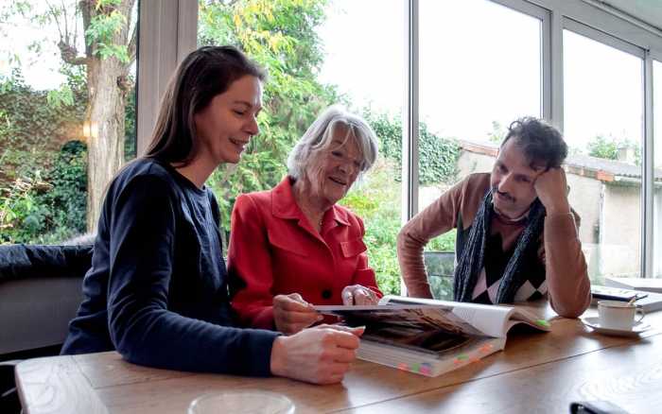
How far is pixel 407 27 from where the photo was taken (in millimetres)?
2859

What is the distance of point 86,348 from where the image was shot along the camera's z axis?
108cm

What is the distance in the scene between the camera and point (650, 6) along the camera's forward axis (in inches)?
156

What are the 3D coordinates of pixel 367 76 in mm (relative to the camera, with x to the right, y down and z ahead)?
(192, -692, 2770)

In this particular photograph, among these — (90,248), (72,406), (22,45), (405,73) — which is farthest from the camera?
(405,73)

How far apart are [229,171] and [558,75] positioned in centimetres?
268

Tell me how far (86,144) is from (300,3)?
1.22 m

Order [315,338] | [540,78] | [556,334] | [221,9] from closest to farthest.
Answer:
[315,338] < [556,334] < [221,9] < [540,78]

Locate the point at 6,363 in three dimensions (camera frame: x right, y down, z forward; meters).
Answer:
(-0.58, 0.28, 0.94)

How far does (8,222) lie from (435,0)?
244 cm

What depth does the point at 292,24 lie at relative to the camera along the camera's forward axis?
2.46 meters

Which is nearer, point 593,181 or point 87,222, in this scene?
point 87,222

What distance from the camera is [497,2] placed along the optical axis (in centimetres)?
329

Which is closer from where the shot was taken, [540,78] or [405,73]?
[405,73]

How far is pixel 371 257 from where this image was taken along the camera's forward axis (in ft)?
9.23

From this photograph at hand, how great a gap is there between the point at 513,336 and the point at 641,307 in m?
0.55

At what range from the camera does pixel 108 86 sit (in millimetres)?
1891

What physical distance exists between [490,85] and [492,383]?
286 cm

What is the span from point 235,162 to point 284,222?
1.01ft

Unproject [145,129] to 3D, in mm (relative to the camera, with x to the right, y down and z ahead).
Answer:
(-691, -290, 1949)

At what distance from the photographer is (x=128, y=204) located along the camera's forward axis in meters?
0.96

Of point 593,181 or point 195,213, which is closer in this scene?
point 195,213

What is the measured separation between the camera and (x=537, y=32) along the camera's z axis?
12.1 ft
